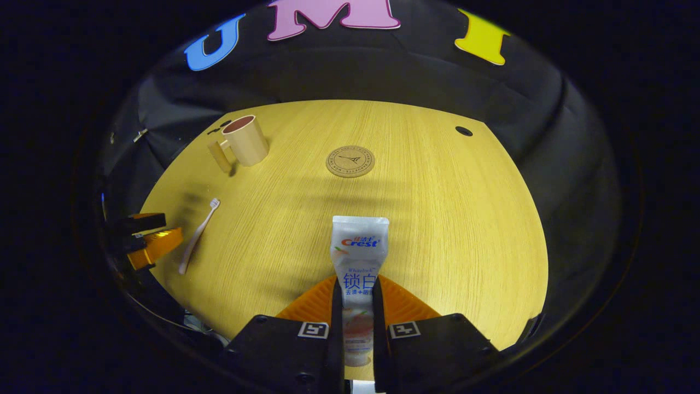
> Find the depth of the beige handled cup located at x=246, y=141. (in m)
0.283
> The point at x=258, y=286 vs the point at x=482, y=104: is the first one nearer the camera? (yes/no)
Yes.
> how far between the point at x=318, y=180 and the beige handled cup located at x=246, y=141
(in m)
0.176
